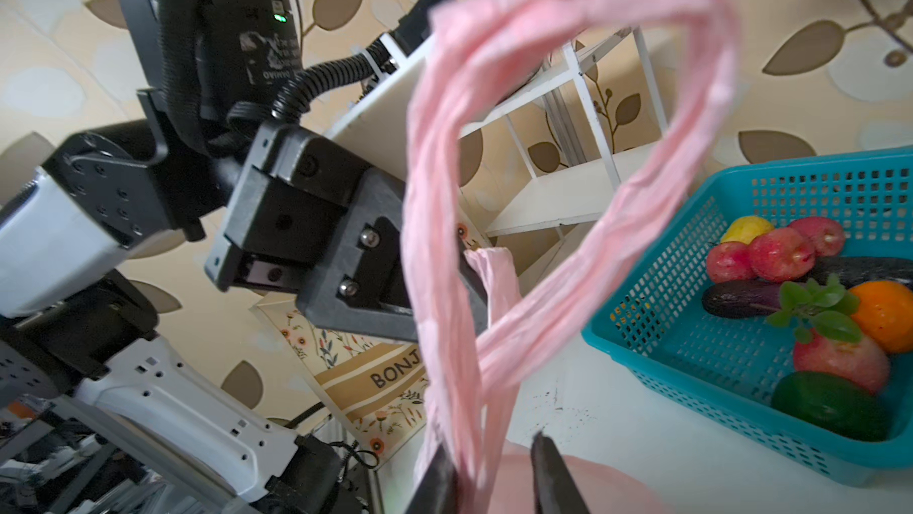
Question: How far forward must the end effector still travel before its fingertips come level with the red fruit at (782, 252)?
Answer: 10.9 inches.

Question: Am I to the right of the red fruit at (782, 252), meaning I should slide left? Reply YES or NO.
Answer: NO.

